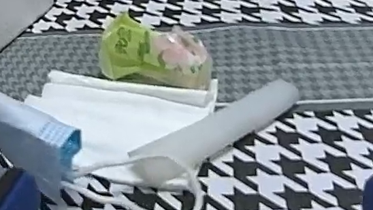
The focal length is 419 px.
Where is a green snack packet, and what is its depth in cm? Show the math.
Position in the image: (150, 56)
Opposite edges: (99, 43), (209, 56)
Apparent span = √((209 − 99)² + (56 − 43)²) = 111 px
Actual span ≈ 7.5 cm
Depth = focal length × actual span / apparent span = 419 × 7.5 / 111 = 28.3 cm
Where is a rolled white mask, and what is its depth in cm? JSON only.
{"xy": [233, 124], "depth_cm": 22.5}
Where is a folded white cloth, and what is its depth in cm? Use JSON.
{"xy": [124, 103], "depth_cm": 25.4}
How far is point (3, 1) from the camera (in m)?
0.341
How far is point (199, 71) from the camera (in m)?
0.256
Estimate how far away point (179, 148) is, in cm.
20.9
